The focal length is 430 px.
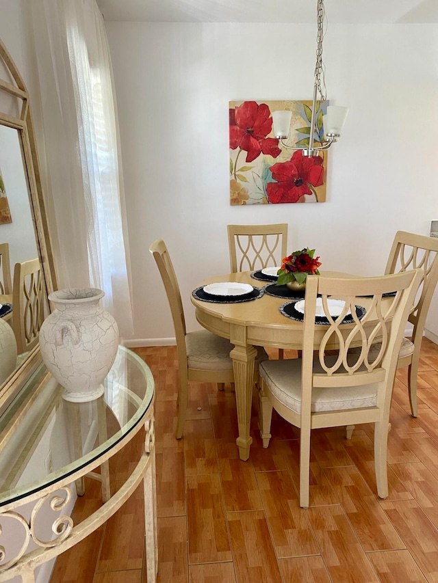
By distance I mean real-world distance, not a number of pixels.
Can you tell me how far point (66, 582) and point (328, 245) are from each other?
2962 mm

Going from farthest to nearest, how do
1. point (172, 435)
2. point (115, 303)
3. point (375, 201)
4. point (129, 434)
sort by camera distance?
point (375, 201)
point (115, 303)
point (172, 435)
point (129, 434)

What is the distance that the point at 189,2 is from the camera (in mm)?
2787

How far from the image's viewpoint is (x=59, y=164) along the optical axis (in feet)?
5.74

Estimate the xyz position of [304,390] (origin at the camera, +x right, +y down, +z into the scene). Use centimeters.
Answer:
(35, 41, 174)

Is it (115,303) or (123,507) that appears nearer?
(123,507)

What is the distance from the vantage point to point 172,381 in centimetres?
301

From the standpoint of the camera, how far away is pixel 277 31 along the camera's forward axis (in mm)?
3217

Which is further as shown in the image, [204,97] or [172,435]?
[204,97]

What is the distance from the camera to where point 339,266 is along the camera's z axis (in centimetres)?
370

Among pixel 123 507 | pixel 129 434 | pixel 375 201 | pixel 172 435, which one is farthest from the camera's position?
pixel 375 201

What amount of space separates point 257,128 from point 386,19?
123 centimetres

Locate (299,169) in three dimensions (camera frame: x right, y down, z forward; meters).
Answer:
(0.65, -0.98, 3.44)

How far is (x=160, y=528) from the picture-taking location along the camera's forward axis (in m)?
1.74

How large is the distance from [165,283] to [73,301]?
3.27 feet

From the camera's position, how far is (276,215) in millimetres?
3539

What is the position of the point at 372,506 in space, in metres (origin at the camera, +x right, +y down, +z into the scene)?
(0.66, 0.93, 1.84)

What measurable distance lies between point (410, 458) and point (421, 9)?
301 centimetres

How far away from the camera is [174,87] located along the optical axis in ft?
10.6

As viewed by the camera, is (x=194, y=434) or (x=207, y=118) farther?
(x=207, y=118)

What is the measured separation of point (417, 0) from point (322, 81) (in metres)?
0.77

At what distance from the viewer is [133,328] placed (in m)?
3.44

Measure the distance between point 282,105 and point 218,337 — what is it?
198 cm
